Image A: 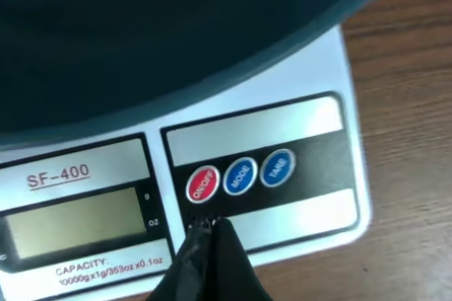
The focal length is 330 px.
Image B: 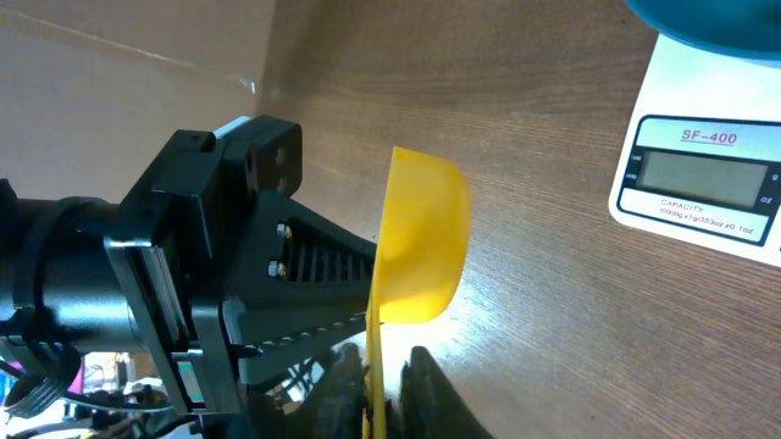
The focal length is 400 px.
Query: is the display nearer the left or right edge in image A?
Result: Left.
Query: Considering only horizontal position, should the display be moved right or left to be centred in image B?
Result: Left.
